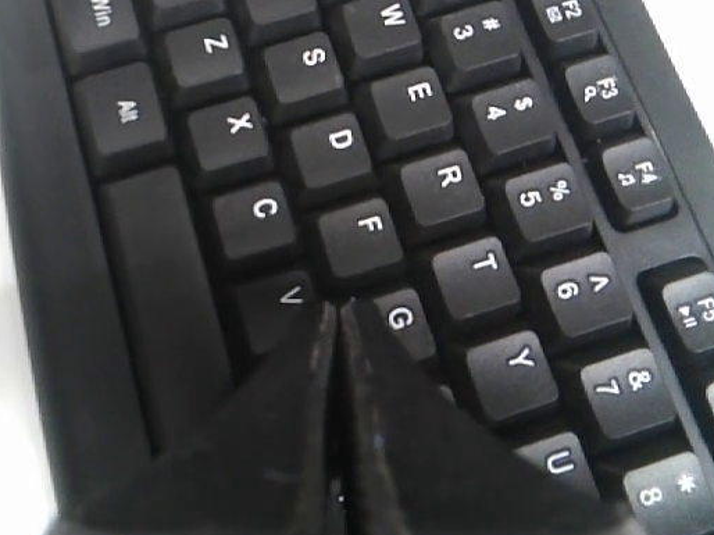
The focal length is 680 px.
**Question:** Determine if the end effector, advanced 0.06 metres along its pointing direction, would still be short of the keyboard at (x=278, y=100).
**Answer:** No

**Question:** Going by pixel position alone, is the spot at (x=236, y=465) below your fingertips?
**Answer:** Yes.

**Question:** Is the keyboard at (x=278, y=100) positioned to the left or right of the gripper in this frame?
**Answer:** My answer: left.

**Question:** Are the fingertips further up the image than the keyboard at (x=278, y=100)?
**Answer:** No.

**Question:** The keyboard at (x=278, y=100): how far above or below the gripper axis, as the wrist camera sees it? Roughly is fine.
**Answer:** A correction of 0.04 metres up.

